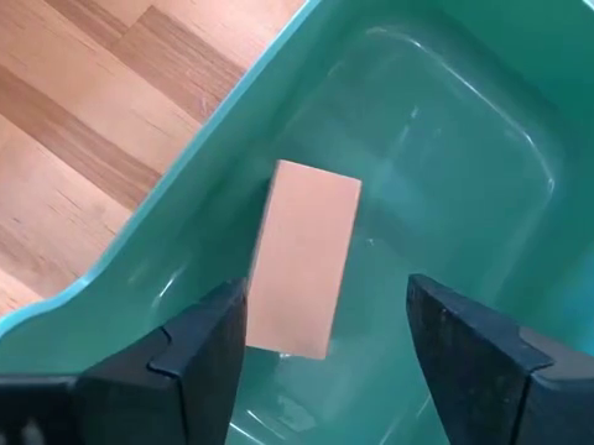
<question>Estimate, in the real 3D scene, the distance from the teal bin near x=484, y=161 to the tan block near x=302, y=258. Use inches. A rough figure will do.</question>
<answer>4 in</answer>
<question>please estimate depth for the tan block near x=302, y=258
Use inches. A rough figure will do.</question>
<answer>5 in</answer>
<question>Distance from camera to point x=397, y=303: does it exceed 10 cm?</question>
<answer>yes</answer>
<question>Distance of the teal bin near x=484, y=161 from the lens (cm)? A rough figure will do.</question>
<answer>18 cm</answer>
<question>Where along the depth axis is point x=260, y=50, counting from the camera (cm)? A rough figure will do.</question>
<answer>17 cm</answer>
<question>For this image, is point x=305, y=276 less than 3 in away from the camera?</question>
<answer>no</answer>
